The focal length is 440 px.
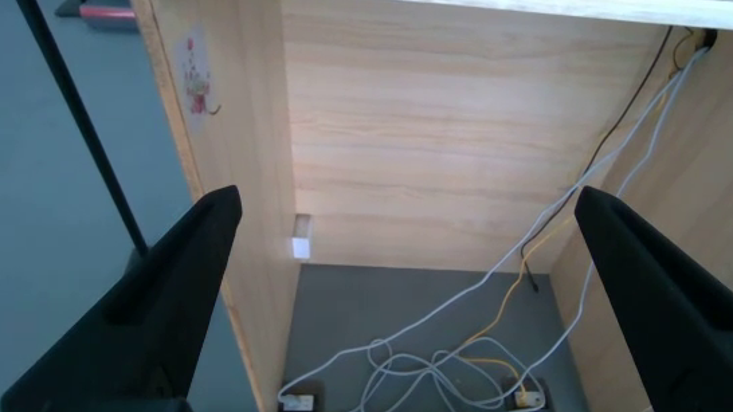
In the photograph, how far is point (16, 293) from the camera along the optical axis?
4.019ft

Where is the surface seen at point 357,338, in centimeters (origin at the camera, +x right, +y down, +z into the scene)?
(-2.2, 35.7, 119.8)

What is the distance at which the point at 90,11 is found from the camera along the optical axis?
6.086ft

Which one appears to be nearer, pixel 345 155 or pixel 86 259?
pixel 345 155

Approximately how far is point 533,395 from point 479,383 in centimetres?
13.6

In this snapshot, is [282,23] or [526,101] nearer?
[282,23]

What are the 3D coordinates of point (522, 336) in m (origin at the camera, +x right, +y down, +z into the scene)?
(0.427, 0.360, 1.226)

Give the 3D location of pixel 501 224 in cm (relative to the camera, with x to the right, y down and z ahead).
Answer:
(36.6, 5.7, 122.9)

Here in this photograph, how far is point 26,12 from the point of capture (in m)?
0.666

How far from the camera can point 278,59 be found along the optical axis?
831mm

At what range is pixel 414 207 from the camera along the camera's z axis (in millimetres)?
1181

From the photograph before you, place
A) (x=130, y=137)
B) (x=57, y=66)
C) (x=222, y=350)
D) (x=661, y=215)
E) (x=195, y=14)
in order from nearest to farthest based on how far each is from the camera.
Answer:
(x=195, y=14) → (x=57, y=66) → (x=661, y=215) → (x=222, y=350) → (x=130, y=137)

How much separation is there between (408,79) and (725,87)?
1.824 ft

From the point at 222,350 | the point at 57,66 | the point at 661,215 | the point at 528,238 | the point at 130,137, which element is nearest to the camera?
the point at 57,66

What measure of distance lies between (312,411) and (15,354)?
732 mm

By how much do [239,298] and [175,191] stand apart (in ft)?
2.910

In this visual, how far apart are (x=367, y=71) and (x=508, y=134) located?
35.0 centimetres

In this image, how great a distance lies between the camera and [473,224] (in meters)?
1.229

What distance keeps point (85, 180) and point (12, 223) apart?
0.216m

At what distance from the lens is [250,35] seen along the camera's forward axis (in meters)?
0.615

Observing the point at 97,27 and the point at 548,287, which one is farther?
the point at 97,27

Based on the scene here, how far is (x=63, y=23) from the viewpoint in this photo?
196.3 cm

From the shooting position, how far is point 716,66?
31.73 inches
